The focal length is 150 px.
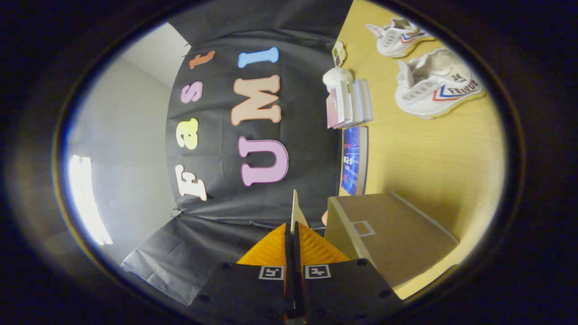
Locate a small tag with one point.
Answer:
(338,53)

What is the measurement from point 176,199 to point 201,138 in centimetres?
70.4

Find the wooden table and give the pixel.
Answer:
[429, 162]

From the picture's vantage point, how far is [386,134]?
334mm

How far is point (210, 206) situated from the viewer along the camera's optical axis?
0.976 m

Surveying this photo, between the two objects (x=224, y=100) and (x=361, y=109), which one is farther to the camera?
(x=224, y=100)

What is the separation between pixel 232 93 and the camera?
0.782m

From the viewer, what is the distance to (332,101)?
51.8cm

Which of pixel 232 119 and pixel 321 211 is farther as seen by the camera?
pixel 321 211

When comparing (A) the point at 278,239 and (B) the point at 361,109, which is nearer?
(A) the point at 278,239

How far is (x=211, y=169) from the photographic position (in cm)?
90.5

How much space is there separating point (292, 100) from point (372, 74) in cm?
53.8

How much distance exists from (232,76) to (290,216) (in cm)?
116.7

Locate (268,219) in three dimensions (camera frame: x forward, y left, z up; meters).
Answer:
(0.962, 0.169, -0.407)

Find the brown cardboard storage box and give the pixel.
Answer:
[393, 239]

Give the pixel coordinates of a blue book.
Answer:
(354, 160)

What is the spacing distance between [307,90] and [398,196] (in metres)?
0.784

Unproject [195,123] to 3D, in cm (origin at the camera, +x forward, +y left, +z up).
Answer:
(83.7, 67.9, 36.3)

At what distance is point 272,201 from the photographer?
92.8 cm

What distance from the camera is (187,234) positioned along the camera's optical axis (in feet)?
2.533

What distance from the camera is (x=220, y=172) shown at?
0.906 meters
